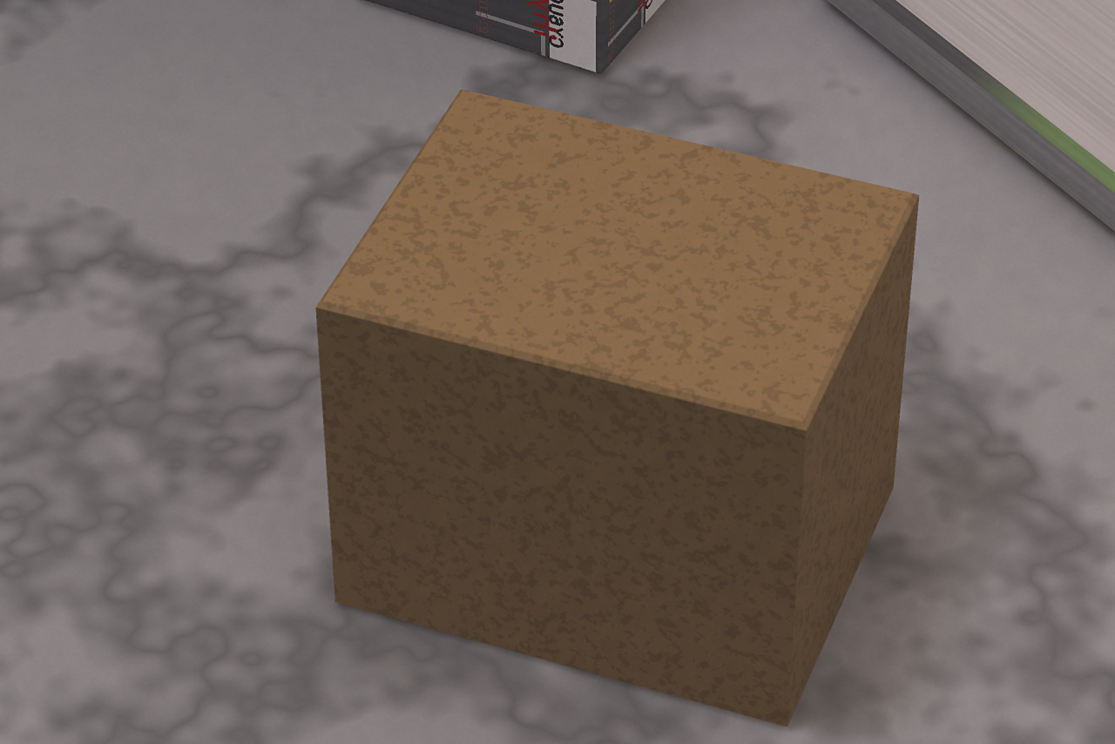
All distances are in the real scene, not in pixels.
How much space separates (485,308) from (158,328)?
0.111 meters

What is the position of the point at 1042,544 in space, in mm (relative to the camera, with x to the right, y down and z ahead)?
(79, 28, 551)

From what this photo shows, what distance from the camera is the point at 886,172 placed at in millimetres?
624

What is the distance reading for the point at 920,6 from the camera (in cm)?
64.2

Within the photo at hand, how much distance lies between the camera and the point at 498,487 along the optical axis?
1.672 ft

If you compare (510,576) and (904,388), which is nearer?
(510,576)

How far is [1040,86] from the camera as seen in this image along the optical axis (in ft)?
2.043

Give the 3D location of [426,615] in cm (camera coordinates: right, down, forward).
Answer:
(-2.1, 3.9, 53.5)

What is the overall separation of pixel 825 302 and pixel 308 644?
102mm

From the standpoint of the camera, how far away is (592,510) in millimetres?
505

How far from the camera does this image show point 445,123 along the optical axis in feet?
1.743

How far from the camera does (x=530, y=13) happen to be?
644 mm

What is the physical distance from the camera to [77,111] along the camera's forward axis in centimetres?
63.8

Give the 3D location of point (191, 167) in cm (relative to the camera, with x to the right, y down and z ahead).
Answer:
(-6.8, -3.8, 62.6)

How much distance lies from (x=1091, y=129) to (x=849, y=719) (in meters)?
0.143

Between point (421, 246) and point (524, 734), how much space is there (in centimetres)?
7.7

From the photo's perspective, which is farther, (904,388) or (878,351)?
(904,388)

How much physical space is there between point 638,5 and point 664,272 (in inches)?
6.19

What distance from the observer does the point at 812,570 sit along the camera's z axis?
50.9 cm
